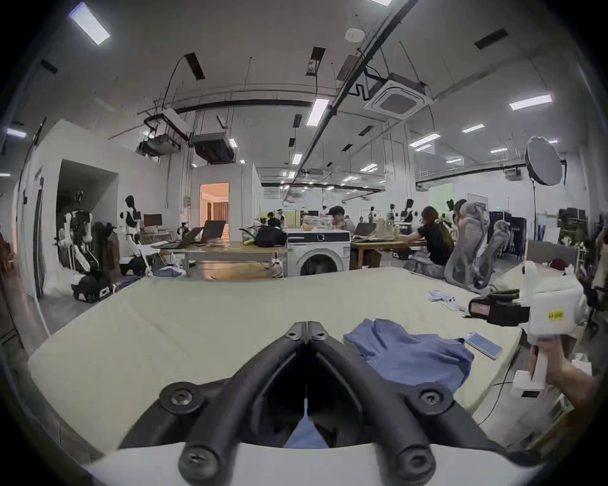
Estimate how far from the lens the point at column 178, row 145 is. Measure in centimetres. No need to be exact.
432 cm
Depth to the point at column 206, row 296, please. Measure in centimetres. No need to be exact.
81 cm
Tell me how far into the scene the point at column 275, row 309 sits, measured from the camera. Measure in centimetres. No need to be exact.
73 cm
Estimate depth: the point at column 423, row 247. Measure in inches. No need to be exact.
66 in
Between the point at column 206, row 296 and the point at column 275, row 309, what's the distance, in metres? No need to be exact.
0.39 m
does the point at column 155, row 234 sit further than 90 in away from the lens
Yes
